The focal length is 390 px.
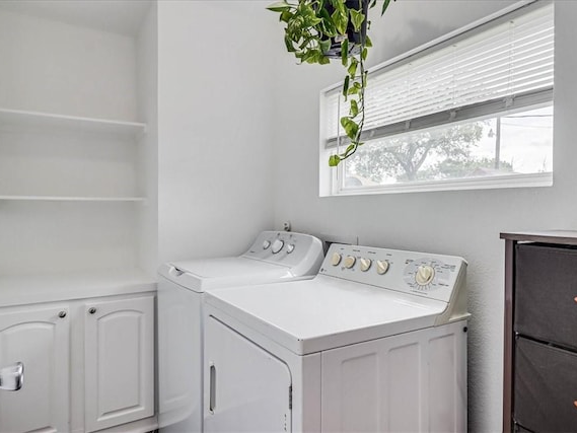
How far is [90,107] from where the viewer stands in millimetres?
2691

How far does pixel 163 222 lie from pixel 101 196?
735 mm

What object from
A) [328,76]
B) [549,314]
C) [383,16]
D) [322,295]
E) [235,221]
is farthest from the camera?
[235,221]

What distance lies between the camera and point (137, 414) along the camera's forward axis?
2173 mm

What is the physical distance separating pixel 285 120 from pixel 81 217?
1.50 meters

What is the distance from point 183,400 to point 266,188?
1.37 metres

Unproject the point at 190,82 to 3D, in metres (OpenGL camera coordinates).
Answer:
(-0.58, 0.80, -2.36)

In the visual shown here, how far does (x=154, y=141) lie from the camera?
2.33 meters

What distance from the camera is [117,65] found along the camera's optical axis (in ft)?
9.09

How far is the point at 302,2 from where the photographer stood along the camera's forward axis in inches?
53.6

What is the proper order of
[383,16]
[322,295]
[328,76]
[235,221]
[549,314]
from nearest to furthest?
1. [549,314]
2. [322,295]
3. [383,16]
4. [328,76]
5. [235,221]

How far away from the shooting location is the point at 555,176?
3.79ft

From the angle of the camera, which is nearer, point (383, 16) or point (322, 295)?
point (322, 295)

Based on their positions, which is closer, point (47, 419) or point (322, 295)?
point (322, 295)

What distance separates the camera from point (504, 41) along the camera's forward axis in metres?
1.37

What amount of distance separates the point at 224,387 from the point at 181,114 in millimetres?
1591

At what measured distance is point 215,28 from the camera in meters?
2.44

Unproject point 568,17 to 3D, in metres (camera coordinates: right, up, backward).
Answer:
(0.81, 0.58, -1.13)

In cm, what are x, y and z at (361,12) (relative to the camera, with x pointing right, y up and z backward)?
(26, 71, -137)

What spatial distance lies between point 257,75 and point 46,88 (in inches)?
53.5

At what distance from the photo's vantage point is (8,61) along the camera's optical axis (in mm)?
2454

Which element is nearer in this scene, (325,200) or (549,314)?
(549,314)

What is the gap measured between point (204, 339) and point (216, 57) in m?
1.73
